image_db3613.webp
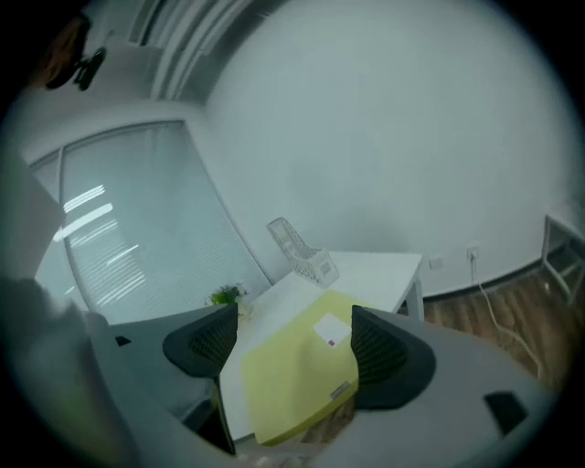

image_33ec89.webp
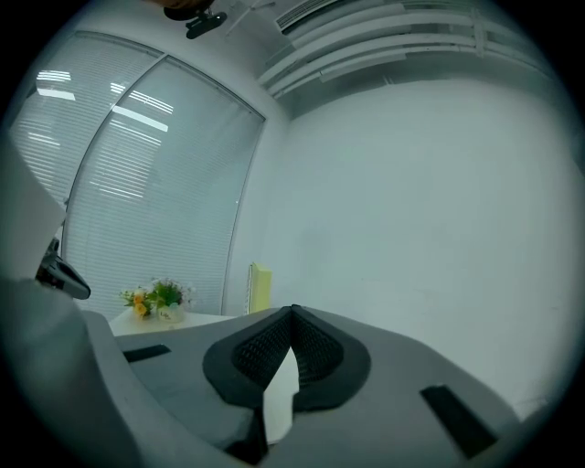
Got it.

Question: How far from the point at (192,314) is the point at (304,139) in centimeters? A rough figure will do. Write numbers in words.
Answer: one hundred fifty-eight centimetres

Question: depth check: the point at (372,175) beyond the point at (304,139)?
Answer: no

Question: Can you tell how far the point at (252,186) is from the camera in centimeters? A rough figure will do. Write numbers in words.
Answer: one hundred eleven centimetres

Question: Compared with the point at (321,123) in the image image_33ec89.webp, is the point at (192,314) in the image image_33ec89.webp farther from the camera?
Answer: no

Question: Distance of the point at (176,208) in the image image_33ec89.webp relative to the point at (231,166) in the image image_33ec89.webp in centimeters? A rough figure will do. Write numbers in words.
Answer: fifty-three centimetres

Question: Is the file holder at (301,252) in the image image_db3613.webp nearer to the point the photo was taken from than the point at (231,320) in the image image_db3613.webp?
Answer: no

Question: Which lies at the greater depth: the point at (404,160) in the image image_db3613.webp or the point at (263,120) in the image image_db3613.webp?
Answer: the point at (263,120) in the image image_db3613.webp

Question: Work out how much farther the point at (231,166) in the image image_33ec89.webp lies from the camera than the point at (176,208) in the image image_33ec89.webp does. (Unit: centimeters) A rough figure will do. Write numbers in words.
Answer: twenty-five centimetres

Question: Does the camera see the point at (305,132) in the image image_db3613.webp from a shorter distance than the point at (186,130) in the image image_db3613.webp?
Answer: yes

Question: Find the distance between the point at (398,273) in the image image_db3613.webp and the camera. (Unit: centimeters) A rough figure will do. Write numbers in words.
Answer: thirty-three centimetres

